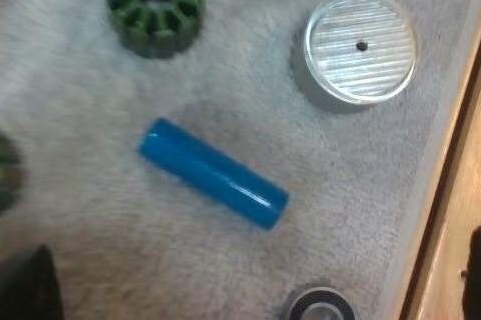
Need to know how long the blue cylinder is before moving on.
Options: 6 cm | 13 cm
6 cm
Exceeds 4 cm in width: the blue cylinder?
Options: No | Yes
No
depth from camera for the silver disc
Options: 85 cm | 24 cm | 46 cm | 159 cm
24 cm
